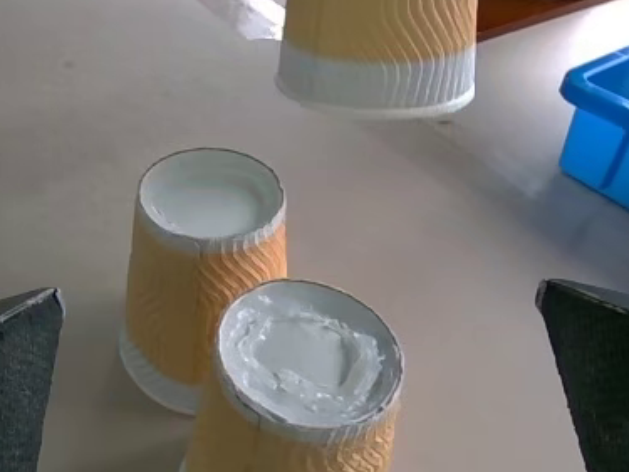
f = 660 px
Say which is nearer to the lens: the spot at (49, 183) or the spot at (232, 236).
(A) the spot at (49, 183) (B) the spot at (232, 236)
B
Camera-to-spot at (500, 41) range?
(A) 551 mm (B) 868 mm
A
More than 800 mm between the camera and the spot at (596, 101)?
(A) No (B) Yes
A
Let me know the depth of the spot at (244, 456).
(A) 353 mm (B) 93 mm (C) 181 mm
C
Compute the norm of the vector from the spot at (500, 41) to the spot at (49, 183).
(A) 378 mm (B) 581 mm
A
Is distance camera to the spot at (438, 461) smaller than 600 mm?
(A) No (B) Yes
B
